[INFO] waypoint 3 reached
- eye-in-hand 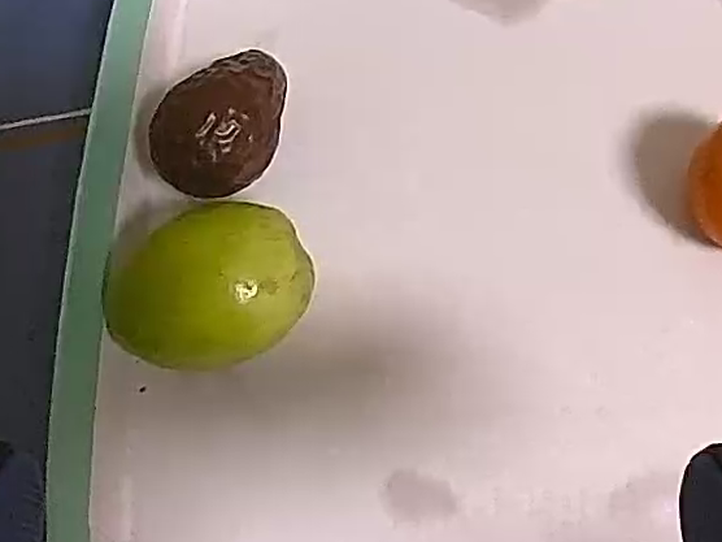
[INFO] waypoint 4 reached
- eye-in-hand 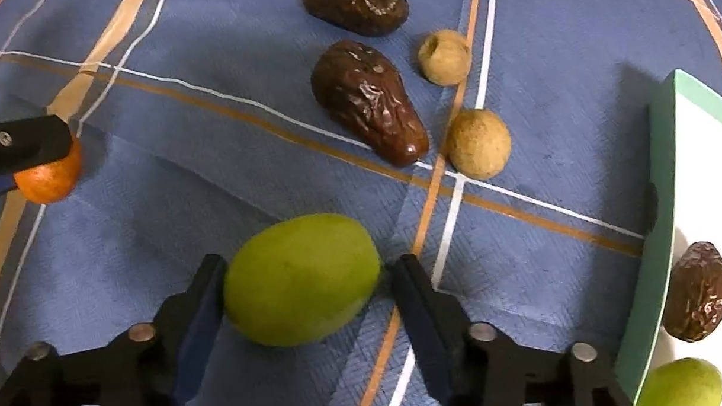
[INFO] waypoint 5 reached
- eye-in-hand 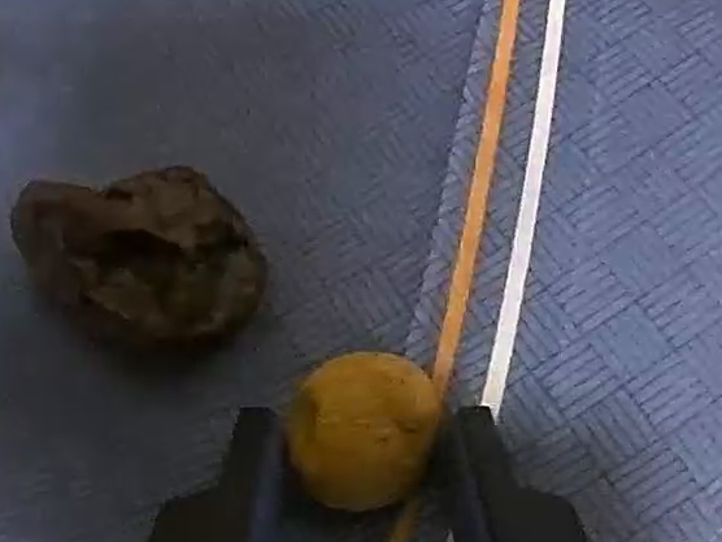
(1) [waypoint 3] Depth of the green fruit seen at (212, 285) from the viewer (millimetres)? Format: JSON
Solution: {"value_mm": 178}
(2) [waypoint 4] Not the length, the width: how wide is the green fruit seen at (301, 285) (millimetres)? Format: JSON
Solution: {"value_mm": 50}
